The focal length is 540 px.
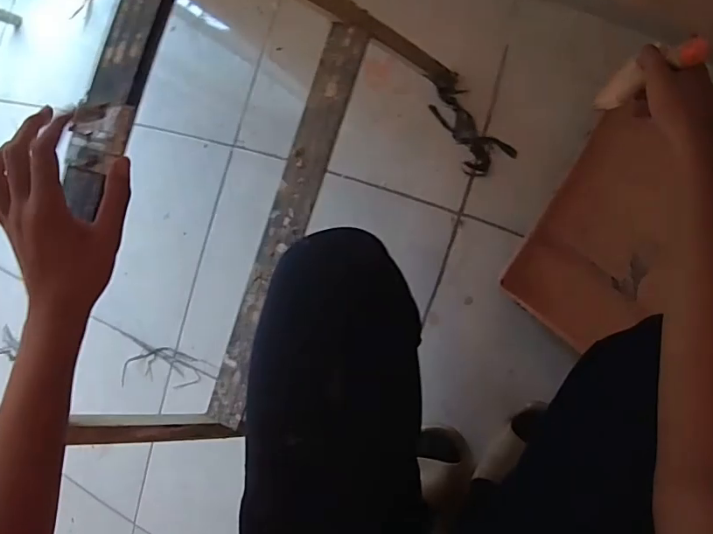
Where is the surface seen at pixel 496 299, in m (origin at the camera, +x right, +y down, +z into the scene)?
(0.211, 0.045, 0.792)

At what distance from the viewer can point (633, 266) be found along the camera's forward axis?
2.332 ft

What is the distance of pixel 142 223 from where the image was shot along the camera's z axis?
0.941m

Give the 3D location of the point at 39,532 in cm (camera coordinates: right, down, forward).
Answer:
(-26.2, 22.4, 35.6)

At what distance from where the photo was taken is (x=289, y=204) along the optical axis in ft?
2.009

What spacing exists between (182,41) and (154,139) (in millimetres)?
197

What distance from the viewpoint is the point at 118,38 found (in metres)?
0.393

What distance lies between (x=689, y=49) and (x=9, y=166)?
565mm

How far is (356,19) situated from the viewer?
586 mm

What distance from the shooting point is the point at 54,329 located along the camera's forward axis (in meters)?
0.361

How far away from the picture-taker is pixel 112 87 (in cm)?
38.9

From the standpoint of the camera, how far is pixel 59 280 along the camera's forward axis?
355mm

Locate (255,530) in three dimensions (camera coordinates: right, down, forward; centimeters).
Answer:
(-9.9, 27.6, 51.0)

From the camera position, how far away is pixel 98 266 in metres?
0.374
